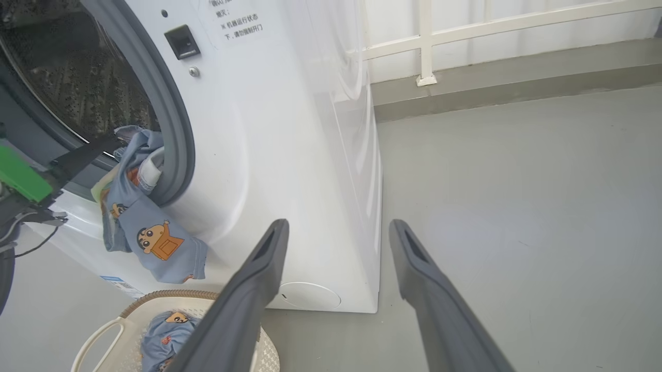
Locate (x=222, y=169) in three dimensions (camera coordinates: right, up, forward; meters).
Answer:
(-0.119, 0.018, 0.276)

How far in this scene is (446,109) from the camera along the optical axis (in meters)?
0.88

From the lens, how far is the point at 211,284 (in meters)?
0.44

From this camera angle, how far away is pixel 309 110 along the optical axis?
0.644 feet

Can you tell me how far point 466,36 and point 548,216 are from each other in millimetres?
640

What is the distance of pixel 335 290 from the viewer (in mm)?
379

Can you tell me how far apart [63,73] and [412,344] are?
2.506 feet

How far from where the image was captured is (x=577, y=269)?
40.7cm

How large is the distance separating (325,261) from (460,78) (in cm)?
89.8

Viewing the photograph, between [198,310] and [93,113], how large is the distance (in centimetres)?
43.1

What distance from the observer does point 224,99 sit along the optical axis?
8.59 inches

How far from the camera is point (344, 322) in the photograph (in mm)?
444

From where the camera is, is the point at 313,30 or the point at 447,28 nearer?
the point at 313,30

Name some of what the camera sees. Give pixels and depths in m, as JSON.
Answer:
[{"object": "white railing", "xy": [424, 47], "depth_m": 0.838}]

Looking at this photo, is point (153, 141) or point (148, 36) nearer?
point (148, 36)

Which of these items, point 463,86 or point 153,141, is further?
point 463,86

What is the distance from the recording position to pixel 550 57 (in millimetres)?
869

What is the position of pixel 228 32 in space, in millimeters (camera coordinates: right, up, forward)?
(-69, 104, 168)
